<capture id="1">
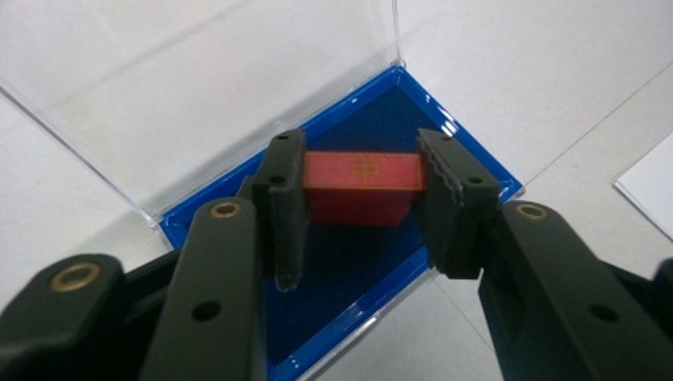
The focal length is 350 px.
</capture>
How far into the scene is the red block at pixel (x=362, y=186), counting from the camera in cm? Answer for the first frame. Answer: 9.3cm.
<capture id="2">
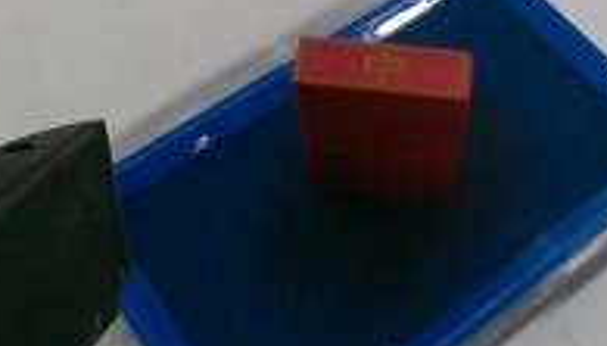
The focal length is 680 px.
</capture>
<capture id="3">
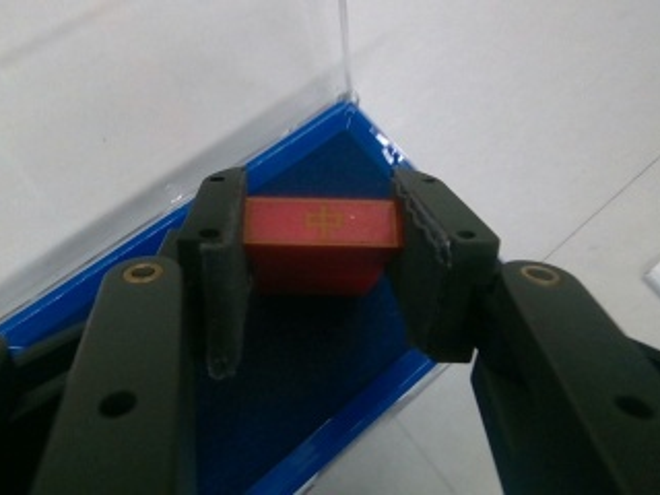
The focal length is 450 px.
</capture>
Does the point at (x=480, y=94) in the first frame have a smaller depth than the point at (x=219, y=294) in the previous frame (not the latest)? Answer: No.
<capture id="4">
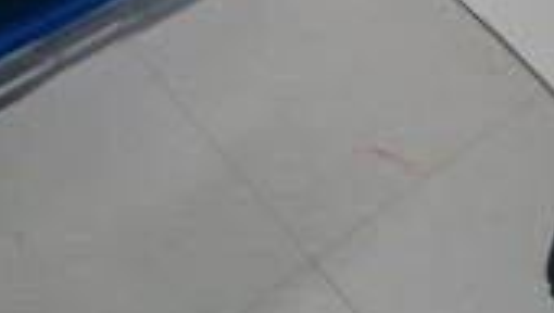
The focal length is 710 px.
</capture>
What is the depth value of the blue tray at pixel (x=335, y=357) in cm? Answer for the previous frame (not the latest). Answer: 12.7cm.
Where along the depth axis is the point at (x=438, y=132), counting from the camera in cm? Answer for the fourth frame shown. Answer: 22.1cm.
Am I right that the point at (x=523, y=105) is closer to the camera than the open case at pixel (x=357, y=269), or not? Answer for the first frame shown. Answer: No.
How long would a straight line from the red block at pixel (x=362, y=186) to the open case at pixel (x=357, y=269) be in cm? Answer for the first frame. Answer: 5.4cm.
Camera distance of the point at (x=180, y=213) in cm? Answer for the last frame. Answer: 19.2cm.
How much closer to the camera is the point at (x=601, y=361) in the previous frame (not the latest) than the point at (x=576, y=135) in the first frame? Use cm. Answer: 11.6cm.
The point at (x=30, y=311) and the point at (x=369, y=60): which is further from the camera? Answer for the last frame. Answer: The point at (x=369, y=60).
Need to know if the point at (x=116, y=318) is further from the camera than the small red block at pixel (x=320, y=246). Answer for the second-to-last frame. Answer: No.
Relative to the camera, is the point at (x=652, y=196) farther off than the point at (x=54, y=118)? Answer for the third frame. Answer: Yes.
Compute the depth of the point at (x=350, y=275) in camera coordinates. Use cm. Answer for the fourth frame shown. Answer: 19.3cm.
